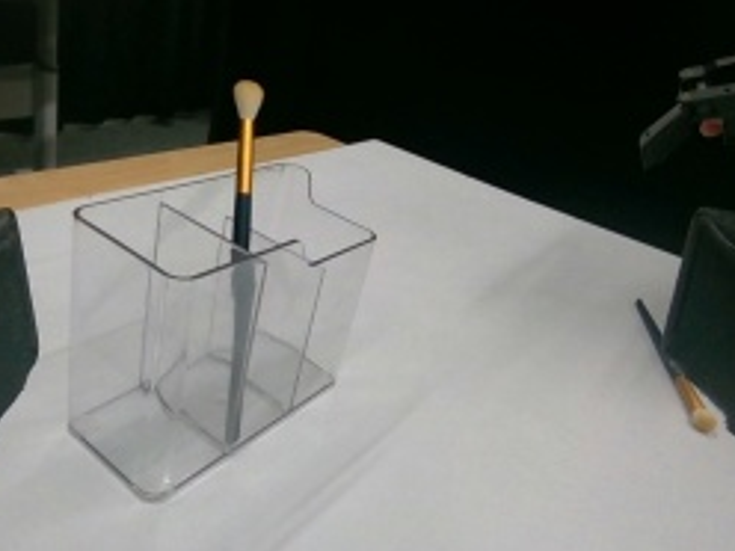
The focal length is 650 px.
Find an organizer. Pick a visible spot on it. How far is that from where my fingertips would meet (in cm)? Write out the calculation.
Where the fingertips would meet: pixel (333, 227), depth ≈ 10.8 cm
Organizer: pixel (211, 321), depth ≈ 22.6 cm
Forward = object depth - fingertip depth = 22.6 - 10.8 = 11.8 cm
Right of the fingertips ≈ -3.7 cm
Down from the fingertips ≈ 2.8 cm
Straight-line distance = √(forward² + right² + down²) = √(11.8² + (-3.7)² + 2.8²) = 12.7 cm
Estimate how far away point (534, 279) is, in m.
0.51
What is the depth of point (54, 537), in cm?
22.9
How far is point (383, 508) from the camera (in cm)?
27.0
